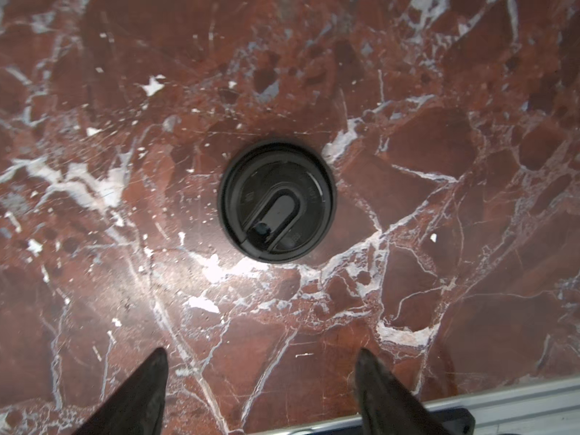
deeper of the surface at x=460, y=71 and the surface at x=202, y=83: The surface at x=460, y=71.
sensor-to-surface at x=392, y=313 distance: 24.1cm.
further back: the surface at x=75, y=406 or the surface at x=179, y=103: The surface at x=75, y=406.
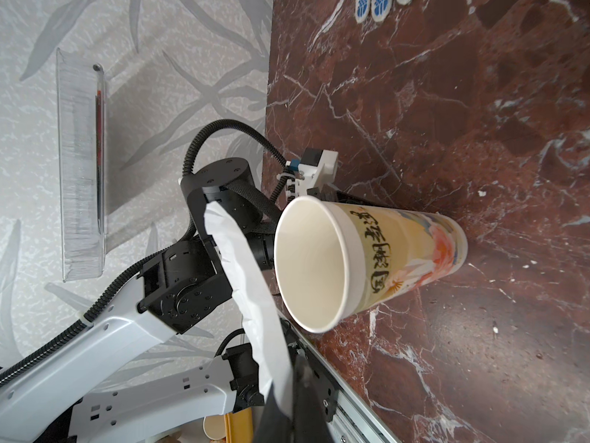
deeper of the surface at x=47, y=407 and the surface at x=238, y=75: The surface at x=238, y=75.
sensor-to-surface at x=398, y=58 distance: 30.1cm.
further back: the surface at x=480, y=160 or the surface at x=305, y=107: The surface at x=305, y=107.
